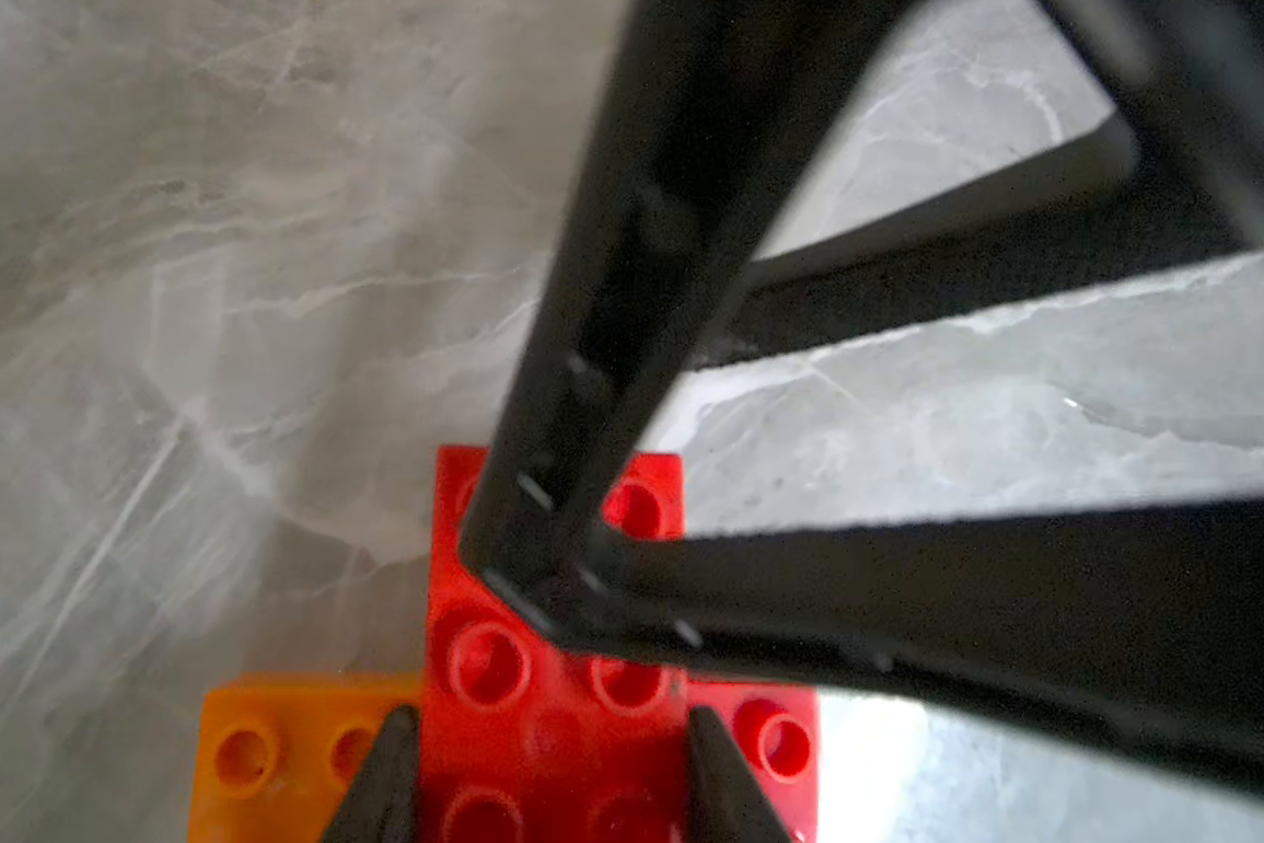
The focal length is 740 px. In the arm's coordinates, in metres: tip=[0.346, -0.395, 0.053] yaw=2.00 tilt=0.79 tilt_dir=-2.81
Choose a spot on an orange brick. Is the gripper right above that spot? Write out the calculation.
Orange brick: at (285, 729)
Going straight down, the gripper lands at: (547, 752)
Error right in the image ≈ -0.037 m
Error up in the image ≈ 0.001 m
Image right, in the arm's axes = (cos(yaw), sin(yaw)) = (cos(2.00), sin(2.00)) = (-0.416, 0.909)
Image up, in the arm's axes = (-sin(yaw), cos(yaw)) = (-0.909, -0.416)
Move = error right × image right + error up × image up = -0.037 × (-0.416, 0.909) + 0.001 × (-0.909, -0.416) = (0.014, -0.034) m
New position = tip + move = (0.346, -0.395) + (0.014, -0.034) = (0.360, -0.429) m
Length of the move = √(0.014² + (-0.034)²) = 0.037 m
Lined up (within 0.02 m)? 0.037 ≥ 0.02, so no
